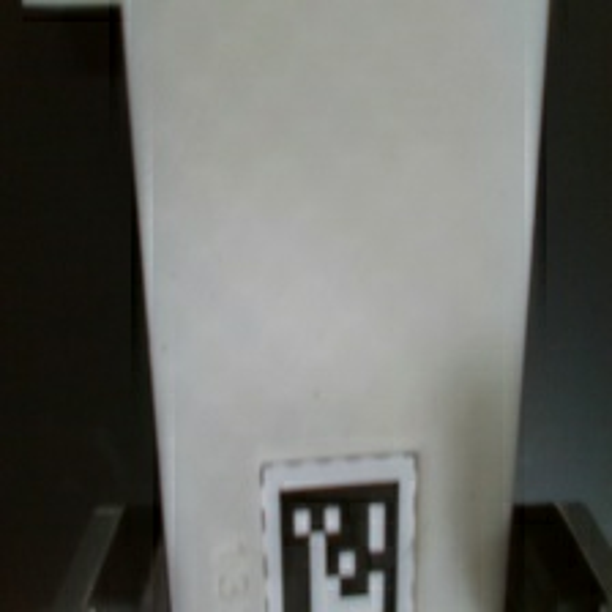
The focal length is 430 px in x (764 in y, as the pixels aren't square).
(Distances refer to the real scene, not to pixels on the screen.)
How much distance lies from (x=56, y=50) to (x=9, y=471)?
14.4cm

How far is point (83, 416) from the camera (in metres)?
0.25

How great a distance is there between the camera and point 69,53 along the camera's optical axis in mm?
213

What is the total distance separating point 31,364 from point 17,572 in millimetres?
84

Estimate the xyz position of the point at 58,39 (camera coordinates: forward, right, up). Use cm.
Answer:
(21.2, -12.3, 7.2)

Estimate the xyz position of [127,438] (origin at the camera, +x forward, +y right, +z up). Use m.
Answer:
(0.254, -0.108, -0.045)

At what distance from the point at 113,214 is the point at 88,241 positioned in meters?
0.02

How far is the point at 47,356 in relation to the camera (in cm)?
24.3

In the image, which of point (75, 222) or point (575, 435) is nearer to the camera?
point (75, 222)

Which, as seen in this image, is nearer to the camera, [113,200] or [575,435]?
[113,200]

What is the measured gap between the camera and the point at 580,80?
223 mm

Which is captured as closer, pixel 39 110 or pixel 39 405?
pixel 39 110

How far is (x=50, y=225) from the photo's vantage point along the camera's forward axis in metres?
0.23

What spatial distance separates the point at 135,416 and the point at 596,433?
27.4cm

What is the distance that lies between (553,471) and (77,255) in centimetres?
28.5

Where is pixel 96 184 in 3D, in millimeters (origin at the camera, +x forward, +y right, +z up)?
(226, -111, 34)

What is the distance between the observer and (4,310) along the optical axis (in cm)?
23.7

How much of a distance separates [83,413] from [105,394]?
15 millimetres

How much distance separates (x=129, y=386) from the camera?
0.25 meters

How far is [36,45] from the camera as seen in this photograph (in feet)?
0.70

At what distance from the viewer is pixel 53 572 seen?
10.66 inches
